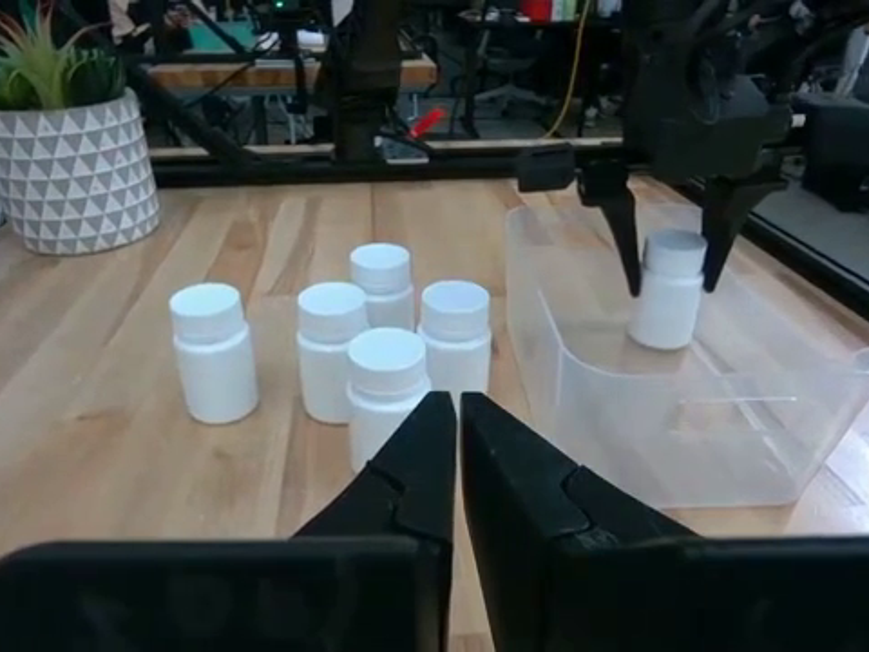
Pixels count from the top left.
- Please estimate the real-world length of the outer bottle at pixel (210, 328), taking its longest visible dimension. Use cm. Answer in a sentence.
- The length of the outer bottle at pixel (210, 328) is about 7.8 cm.
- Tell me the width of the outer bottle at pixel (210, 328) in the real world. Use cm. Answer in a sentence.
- The width of the outer bottle at pixel (210, 328) is 3.8 cm.
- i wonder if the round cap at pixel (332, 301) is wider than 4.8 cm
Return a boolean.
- false
